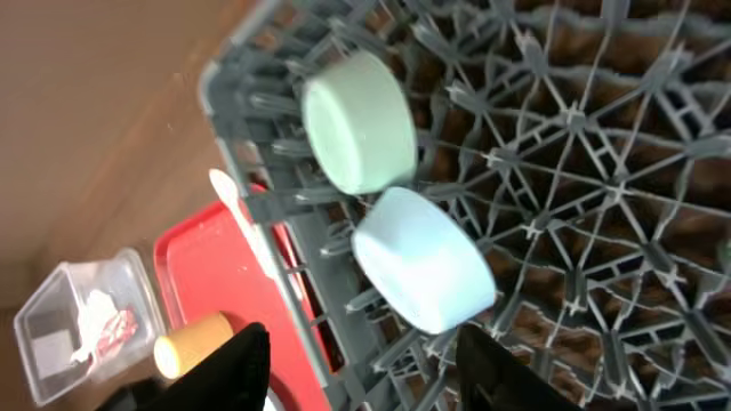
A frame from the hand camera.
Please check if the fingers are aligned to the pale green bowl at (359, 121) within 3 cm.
Yep
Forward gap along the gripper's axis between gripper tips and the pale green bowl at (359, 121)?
Around 190 mm to go.
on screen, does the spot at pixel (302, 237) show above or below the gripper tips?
The spot at pixel (302, 237) appears above the gripper tips in the image.
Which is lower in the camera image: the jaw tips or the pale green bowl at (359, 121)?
In the camera image, the jaw tips appear lower than the pale green bowl at (359, 121).
